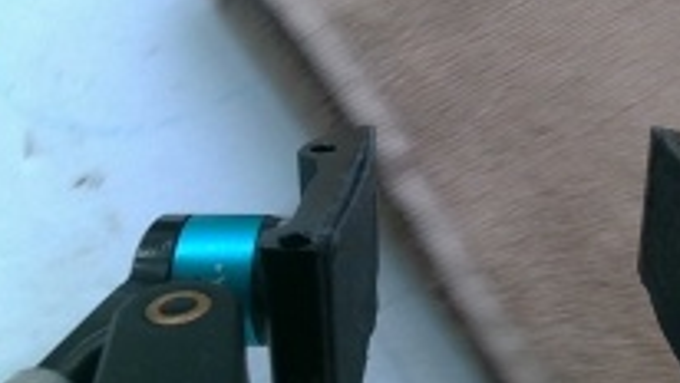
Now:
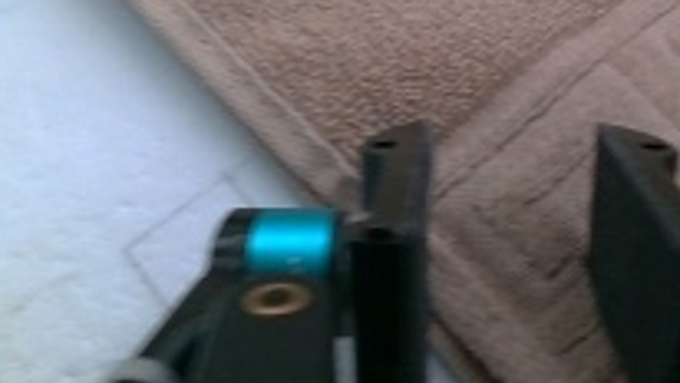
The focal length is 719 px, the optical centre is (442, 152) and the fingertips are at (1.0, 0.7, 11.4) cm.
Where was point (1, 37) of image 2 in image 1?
[173, 146]
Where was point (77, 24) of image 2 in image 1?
[242, 143]
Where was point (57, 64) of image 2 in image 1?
[222, 181]
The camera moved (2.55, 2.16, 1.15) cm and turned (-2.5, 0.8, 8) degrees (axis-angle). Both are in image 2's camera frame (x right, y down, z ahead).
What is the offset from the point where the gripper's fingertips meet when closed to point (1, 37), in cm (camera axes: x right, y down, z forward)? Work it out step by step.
In image 1: (173, 146)
Lens distortion: small
With the camera's turn undone = (173, 146) rotated by (2.5, -0.8, -8) degrees = (161, 153)
Shift in x = 161 − 1 = 160 px
Pixels from centre = 161 − 442 = -281 px
Depth = (focal length × move right − pixels from centre × move ahead) / shift = (719 × 2.55 − (-281) × 1.15) / 160 = (1833.45 − (-323.15)) / 160 = 2156.6 / 160 = 13.5 cm
Right of the camera = (x − centre x) × depth / focal length = (1 − 442) × 13.5 / 719 = -8.3 cm
Down from the camera = (y − centre y) × depth / focal length = (37 − 152) × 13.5 / 719 = -2.2 cm
From the fingertips = (right, down, depth) − fingertips = (-8.3, -2.2, 13.5) − (1.0, 0.7, 11.4) = (-9.3, -2.9, 2.1) cm
Would the fingertips close on that exact spot? no
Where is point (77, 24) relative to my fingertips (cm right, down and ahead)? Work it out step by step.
In image 1: (242, 143)
Lens distortion: small
With the camera's turn undone = (242, 143) rotated by (2.5, -0.8, -8) degrees = (230, 140)
Shift in x = 230 − 77 = 153 px
Pixels from centre = 230 − 442 = -212 px
Depth = (focal length × move right − pixels from centre × move ahead) / shift = (719 × 2.55 − (-212) × 1.15) / 153 = (1833.45 − (-243.8)) / 153 = 2077.25 / 153 = 13.6 cm
Right of the camera = (x − centre x) × depth / focal length = (77 − 442) × 13.6 / 719 = -6.9 cm
Down from the camera = (y − centre y) × depth / focal length = (24 − 152) × 13.6 / 719 = -2.4 cm
From the fingertips = (right, down, depth) − fingertips = (-6.9, -2.4, 13.6) − (1.0, 0.7, 11.4) = (-7.9, -3.1, 2.2) cm
Would the fingertips close on that exact spot? no
